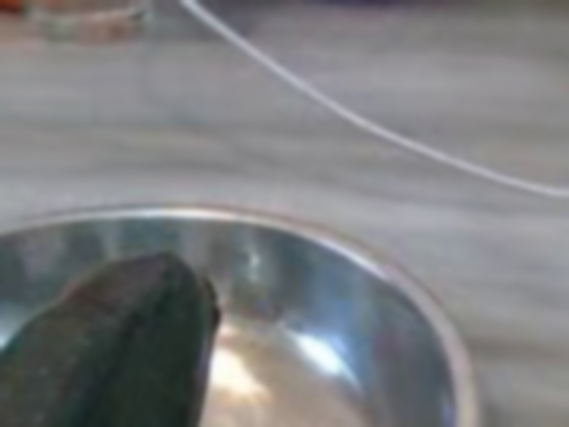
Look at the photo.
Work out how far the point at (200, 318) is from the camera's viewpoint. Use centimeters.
The camera sees the point at (200, 318) at a depth of 9.7 cm.
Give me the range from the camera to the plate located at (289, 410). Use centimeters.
In this image, the depth of the plate located at (289, 410) is roughly 19.2 cm.
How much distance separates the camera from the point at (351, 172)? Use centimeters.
The depth of the point at (351, 172) is 30.6 cm.
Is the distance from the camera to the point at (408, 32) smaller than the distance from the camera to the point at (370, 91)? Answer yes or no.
No.
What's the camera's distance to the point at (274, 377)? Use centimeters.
The depth at the point at (274, 377) is 20.1 cm.
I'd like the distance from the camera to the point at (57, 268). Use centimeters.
The point at (57, 268) appears at a camera distance of 22.7 cm.
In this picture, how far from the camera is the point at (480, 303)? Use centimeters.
The estimated depth of the point at (480, 303) from the camera is 22.5 cm.
